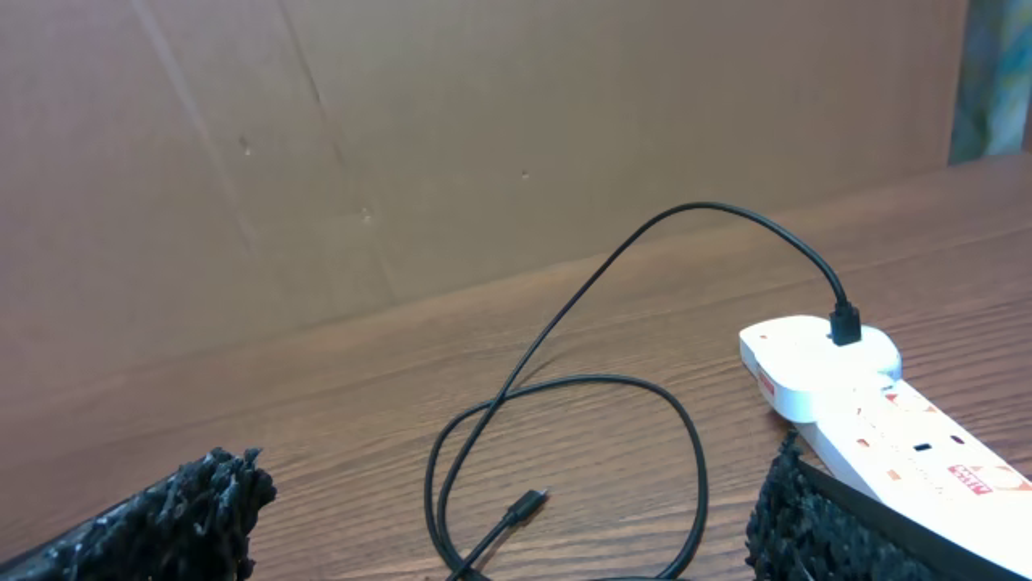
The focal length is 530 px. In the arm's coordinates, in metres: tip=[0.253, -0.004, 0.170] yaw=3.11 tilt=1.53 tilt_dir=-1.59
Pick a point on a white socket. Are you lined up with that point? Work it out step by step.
White socket: at (871, 405)
Where the gripper would land if lowered straight down: below the picture
Error right in the picture ≈ 0.162 m
Error up in the picture ≈ 0.158 m
Picture right, in the arm's axes = (cos(yaw), sin(yaw)) = (cos(3.11), sin(3.11)) = (-1.000, 0.032)
Picture up, in the arm's axes = (-sin(yaw), cos(yaw)) = (-0.032, -1.000)
Move = error right · picture right + error up · picture up = 0.162 · (-1.000, 0.032) + 0.158 · (-0.032, -1.000) = (-0.167, -0.153) m
Goal = tip + move = (0.253, -0.004) + (-0.167, -0.153) = (0.086, -0.157) m
Distance to move = √((-0.167)² + (-0.153)²) = 0.226 m
Lined up (within 0.02 m)? 0.226 ≥ 0.02, so no
